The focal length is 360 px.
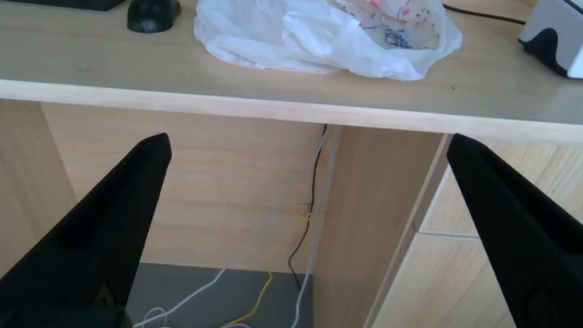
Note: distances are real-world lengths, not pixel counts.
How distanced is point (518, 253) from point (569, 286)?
1.7 centimetres

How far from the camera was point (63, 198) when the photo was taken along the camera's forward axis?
3.095 ft

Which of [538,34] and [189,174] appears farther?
[189,174]

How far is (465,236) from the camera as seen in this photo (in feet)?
1.315

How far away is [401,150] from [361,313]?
0.288 meters

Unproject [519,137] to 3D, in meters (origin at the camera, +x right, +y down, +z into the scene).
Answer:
(0.194, -0.022, 0.307)

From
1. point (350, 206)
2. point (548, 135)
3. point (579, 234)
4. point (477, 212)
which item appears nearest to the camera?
point (579, 234)

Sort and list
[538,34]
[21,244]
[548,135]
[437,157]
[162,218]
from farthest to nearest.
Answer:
[162,218]
[21,244]
[538,34]
[437,157]
[548,135]

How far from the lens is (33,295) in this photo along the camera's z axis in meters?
0.064

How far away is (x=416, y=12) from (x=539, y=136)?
214mm

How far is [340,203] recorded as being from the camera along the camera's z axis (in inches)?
31.05

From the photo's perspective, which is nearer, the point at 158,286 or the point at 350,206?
the point at 350,206

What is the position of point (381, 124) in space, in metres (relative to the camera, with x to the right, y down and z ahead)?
(0.074, -0.033, 0.300)

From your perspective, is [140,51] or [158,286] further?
[158,286]

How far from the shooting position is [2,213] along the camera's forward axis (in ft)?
2.454

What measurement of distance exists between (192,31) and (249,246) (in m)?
0.798

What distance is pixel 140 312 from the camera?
105.7 centimetres

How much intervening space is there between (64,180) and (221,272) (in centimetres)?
53.3

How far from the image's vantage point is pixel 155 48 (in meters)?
0.364

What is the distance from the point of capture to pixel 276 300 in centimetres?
109.7

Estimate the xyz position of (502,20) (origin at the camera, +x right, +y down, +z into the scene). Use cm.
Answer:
(31.7, -21.7, 53.9)

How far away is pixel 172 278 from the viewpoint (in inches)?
44.33

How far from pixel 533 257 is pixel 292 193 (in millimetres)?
881
